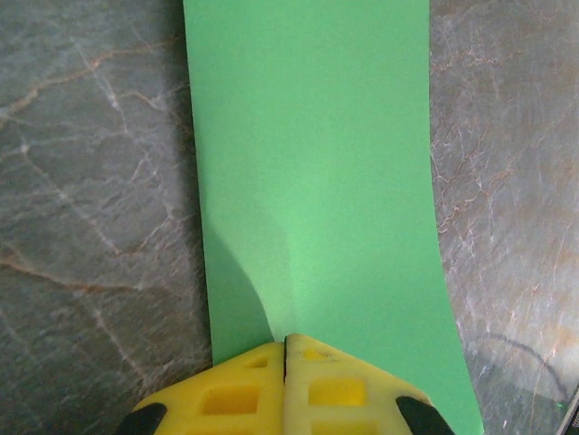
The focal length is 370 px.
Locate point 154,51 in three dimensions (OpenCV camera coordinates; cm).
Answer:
(-2.6, -3.1, 6.9)

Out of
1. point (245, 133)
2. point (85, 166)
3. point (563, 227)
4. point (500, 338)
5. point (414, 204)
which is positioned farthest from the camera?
point (563, 227)

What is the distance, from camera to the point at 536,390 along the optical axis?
0.25 meters

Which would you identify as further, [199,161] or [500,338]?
[500,338]

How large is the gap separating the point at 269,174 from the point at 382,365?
78mm

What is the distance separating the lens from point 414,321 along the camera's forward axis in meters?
0.14

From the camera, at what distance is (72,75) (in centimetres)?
6.1

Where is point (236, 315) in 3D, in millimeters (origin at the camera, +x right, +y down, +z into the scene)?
(-12, 22, 84)

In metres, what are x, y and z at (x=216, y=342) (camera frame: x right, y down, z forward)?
(-0.016, 0.028, 0.081)

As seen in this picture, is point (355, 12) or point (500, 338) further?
point (500, 338)

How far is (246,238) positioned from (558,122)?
0.26 metres

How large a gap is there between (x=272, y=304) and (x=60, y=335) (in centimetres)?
4.5

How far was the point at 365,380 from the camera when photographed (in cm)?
6.9

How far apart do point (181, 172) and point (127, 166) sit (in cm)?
1.1

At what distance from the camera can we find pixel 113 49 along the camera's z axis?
0.07 m

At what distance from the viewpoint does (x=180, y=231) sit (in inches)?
2.94

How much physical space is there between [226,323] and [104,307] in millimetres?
26

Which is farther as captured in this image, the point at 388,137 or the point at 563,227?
the point at 563,227

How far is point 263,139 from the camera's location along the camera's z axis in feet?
0.28

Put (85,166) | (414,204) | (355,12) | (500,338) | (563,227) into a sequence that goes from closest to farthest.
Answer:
(85,166)
(355,12)
(414,204)
(500,338)
(563,227)

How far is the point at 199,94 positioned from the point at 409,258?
0.09 metres

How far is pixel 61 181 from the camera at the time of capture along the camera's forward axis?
0.06m

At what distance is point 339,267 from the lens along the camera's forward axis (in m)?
0.11
